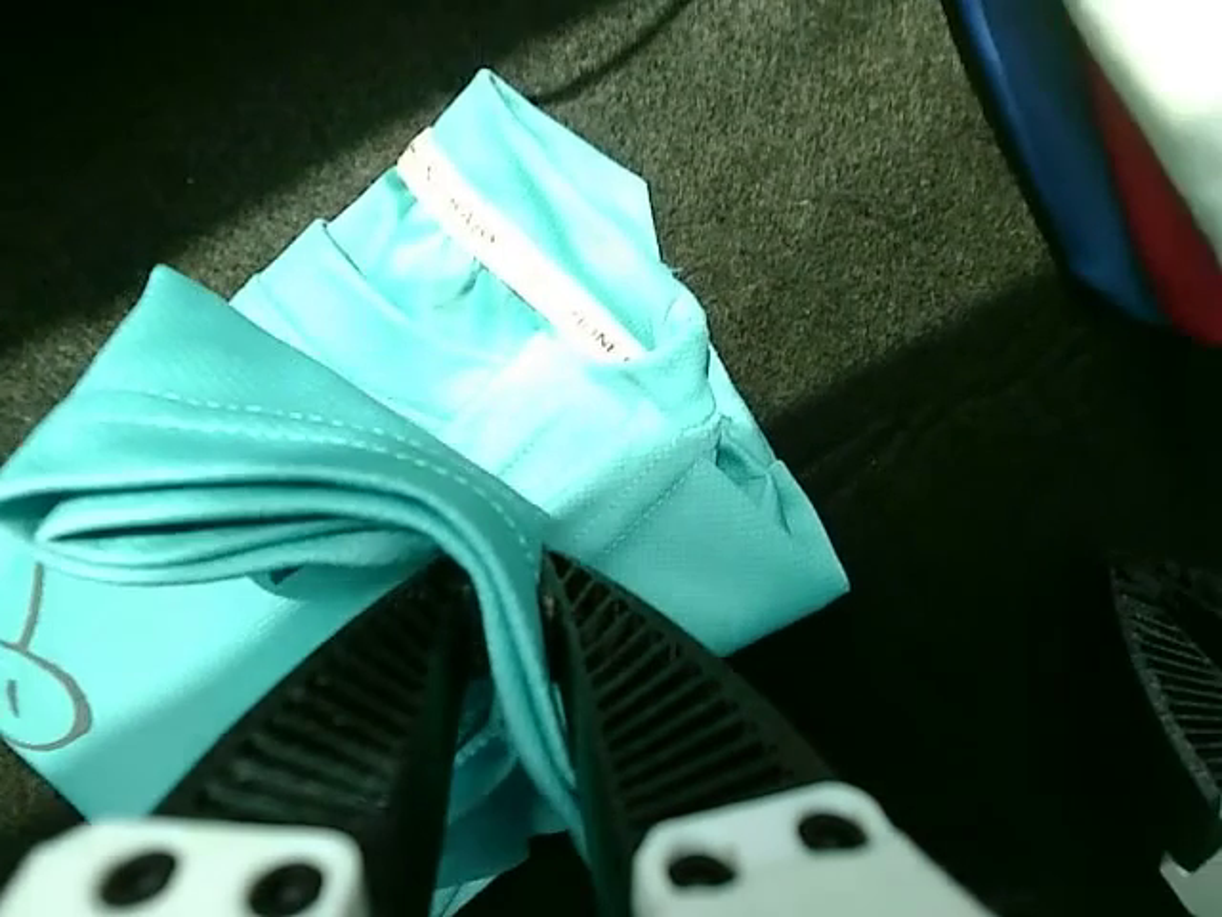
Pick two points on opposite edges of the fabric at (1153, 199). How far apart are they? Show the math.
True span ≈ 5.6 cm
Edges: (1097, 66), (1214, 342)
Span in pixels = sqrt((1214 - 1097)^2 + (342 - 66)^2) = 300 px
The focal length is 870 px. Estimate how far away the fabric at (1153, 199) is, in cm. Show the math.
Distance from the camera = focal length * true span / span in pixels = 870 * 5.6 / 300 = 16.2 cm
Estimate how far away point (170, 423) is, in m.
0.116
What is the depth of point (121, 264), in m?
0.184
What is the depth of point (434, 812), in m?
0.098
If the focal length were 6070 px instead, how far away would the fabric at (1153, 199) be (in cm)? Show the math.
Distance from the camera = focal length * true span / span in pixels = 6070 * 5.6 / 300 = 113.3 cm
